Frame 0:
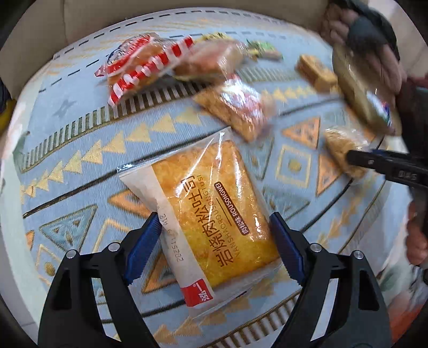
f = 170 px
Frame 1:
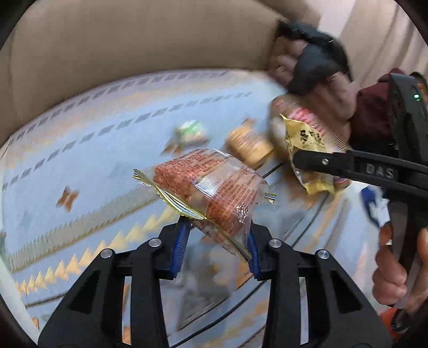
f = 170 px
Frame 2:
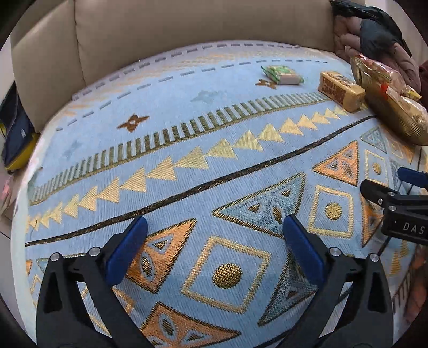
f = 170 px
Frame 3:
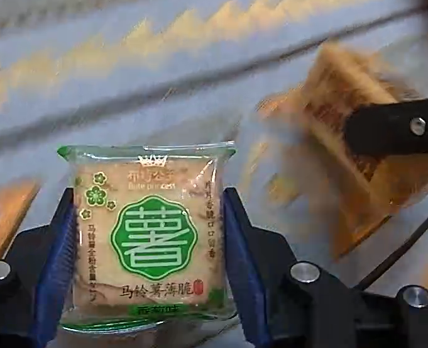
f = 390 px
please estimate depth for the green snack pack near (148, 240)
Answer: about 10.6 centimetres
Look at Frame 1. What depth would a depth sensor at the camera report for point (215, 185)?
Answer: about 9.7 centimetres
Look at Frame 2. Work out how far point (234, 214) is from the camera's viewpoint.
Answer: about 11.4 centimetres
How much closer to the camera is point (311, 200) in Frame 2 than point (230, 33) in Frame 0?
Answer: 12.4 centimetres
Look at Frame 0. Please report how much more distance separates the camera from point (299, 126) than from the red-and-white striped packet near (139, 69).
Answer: about 5.9 centimetres
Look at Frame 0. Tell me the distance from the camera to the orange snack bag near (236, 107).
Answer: about 15.4 centimetres
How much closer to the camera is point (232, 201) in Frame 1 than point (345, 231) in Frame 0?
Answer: 5.5 centimetres
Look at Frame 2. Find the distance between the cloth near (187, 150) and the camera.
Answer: about 15.5 centimetres
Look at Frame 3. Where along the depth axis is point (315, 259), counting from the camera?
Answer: about 18.0 centimetres
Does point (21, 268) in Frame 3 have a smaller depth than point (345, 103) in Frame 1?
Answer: yes
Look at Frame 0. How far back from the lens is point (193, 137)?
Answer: about 15.0 centimetres
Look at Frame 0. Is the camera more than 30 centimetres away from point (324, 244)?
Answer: no
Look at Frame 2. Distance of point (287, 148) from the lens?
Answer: about 14.8 centimetres
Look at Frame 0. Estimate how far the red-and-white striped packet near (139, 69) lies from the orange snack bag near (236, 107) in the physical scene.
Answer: about 10.4 centimetres
